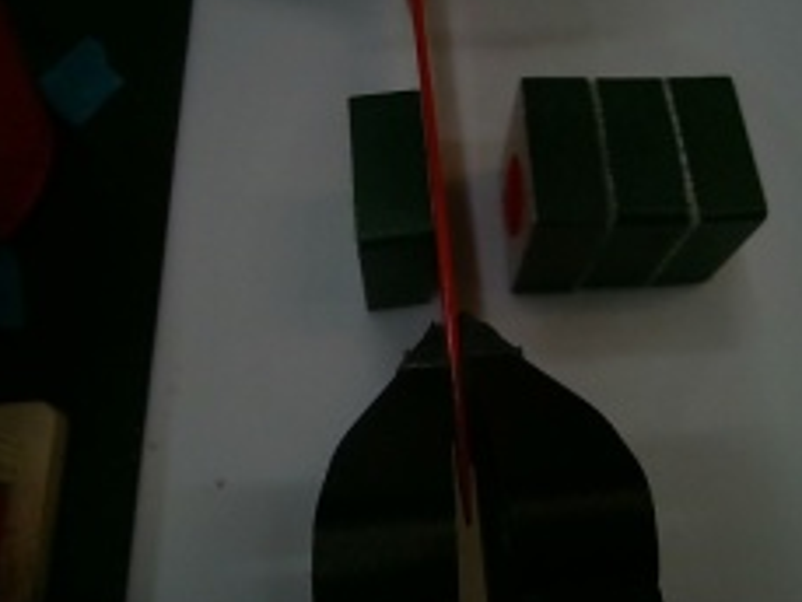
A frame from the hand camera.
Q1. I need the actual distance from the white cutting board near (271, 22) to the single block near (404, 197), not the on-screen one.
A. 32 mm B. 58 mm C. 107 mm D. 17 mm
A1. C

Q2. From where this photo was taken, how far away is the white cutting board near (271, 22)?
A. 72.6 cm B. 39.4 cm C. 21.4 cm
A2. C

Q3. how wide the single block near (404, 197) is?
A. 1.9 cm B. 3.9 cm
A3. A

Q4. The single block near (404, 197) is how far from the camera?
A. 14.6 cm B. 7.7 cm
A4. A

